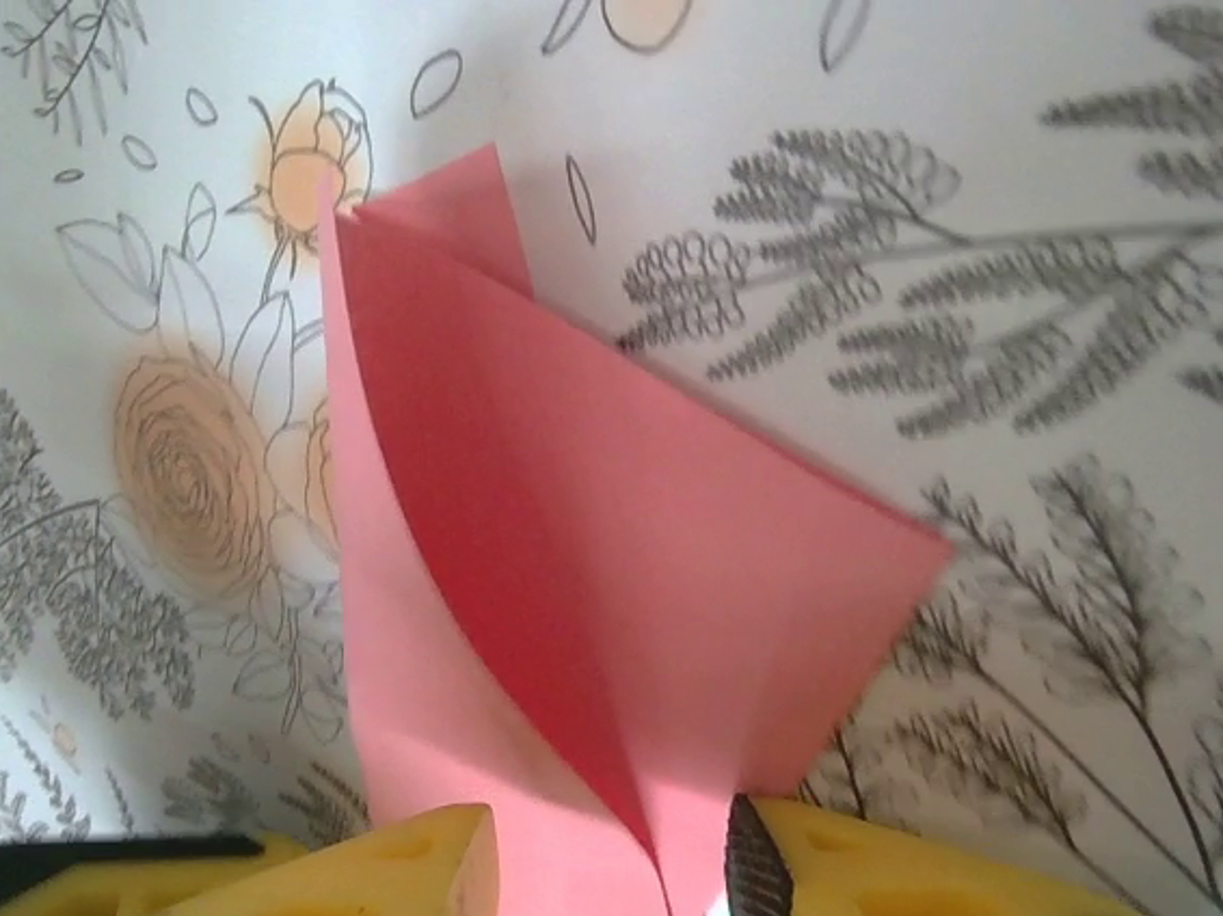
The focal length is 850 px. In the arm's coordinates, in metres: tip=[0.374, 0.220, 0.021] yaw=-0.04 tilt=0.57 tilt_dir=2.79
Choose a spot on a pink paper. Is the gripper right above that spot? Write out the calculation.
Pink paper: at (619, 614)
Going straight down, the gripper lands at: (648, 808)
Gap right in the picture ≈ -0.003 m
Gap up in the picture ≈ 0.024 m
Picture right, in the arm's axes = (cos(yaw), sin(yaw)) = (cos(-0.04), sin(-0.04)) = (0.999, -0.040)
Picture up, in the arm's axes = (-sin(yaw), cos(yaw)) = (0.040, 0.999)
Move = gap right · picture right + gap up · picture up = -0.003 · (0.999, -0.040) + 0.024 · (0.040, 0.999) = (-0.002, 0.024) m
Target = tip + move = (0.374, 0.220) + (-0.002, 0.024) = (0.372, 0.244) m
Distance to move = √((-0.002)² + 0.024²) = 0.024 m
Lined up (within 0.02 m)? 0.024 ≥ 0.02, so no
